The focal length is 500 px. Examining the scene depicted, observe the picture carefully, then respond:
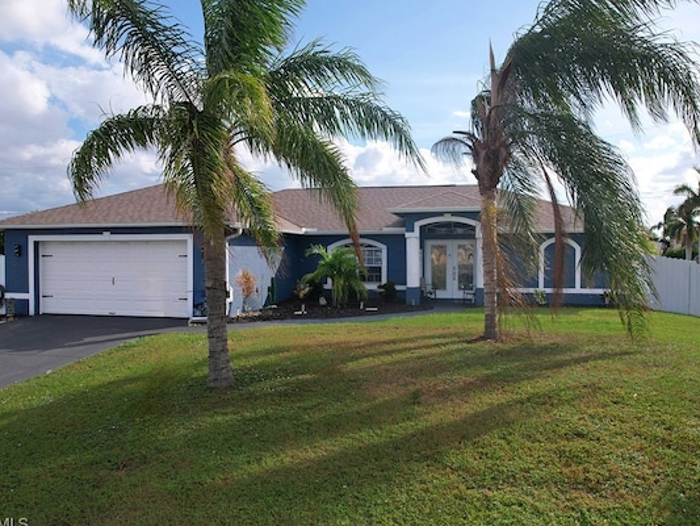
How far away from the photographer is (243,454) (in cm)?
513

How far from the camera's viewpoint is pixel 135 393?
7.28m

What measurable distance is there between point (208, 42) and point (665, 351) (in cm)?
916

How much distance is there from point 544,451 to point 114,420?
500cm

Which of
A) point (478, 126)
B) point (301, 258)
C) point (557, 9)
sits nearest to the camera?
point (557, 9)

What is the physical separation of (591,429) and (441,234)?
1311cm

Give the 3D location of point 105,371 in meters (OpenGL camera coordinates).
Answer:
(-4.20, -1.86, -8.71)

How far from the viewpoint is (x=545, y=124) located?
302 inches

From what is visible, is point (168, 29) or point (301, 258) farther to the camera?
point (301, 258)

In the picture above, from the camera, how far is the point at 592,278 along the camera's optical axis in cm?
669

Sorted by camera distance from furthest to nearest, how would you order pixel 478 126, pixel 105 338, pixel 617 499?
pixel 105 338, pixel 478 126, pixel 617 499

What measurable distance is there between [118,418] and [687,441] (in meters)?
6.42

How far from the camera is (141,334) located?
12.3 m

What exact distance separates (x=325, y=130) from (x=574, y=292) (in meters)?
13.2

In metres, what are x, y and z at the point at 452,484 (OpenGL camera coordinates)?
(0.90, -1.95, -4.42)

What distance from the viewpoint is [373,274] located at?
18.2 m

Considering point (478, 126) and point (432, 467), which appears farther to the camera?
point (478, 126)

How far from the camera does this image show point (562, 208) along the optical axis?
9.67 metres

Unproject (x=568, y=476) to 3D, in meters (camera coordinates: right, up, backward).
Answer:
(1.96, -1.92, -4.48)

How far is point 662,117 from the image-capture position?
7394 mm

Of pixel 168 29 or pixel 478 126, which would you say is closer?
pixel 168 29

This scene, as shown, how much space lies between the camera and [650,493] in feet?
13.7

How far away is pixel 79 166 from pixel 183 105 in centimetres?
154
